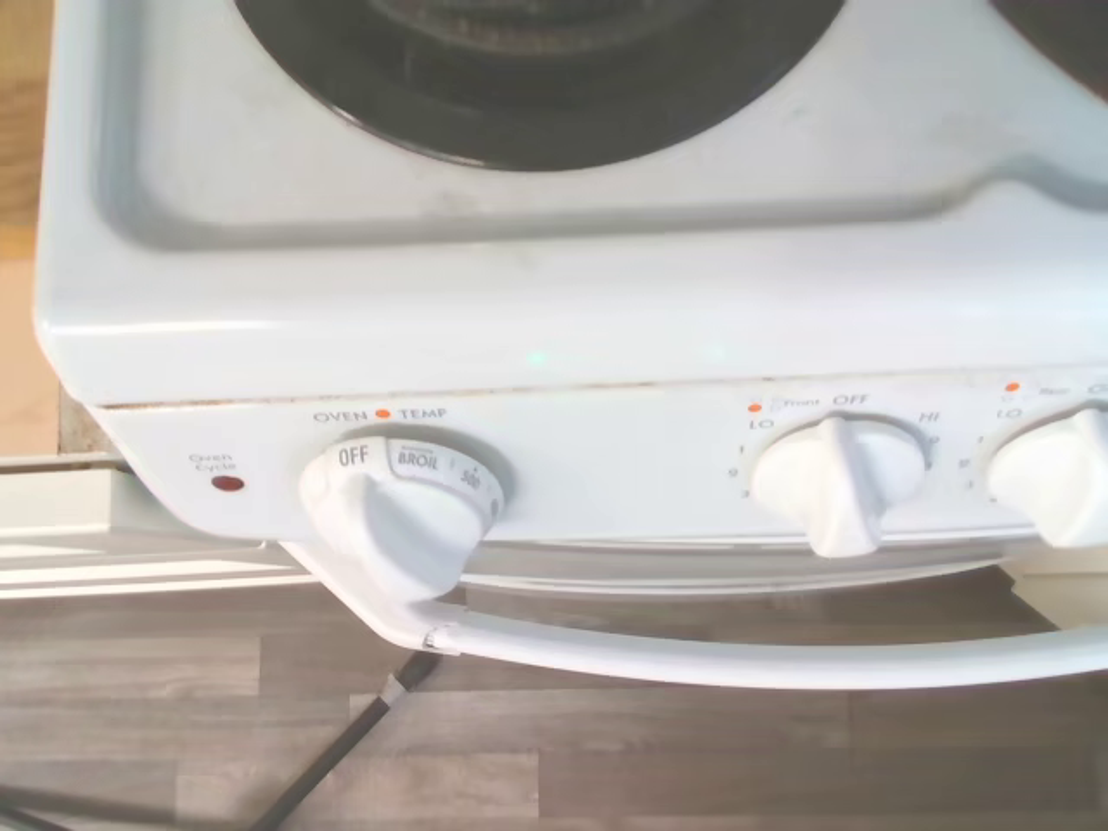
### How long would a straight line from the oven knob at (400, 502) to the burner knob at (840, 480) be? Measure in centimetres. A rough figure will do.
13 centimetres.

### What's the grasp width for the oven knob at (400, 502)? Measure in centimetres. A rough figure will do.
6 centimetres.

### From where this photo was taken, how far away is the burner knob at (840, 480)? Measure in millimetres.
286 millimetres.

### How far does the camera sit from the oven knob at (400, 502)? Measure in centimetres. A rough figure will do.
30 centimetres.

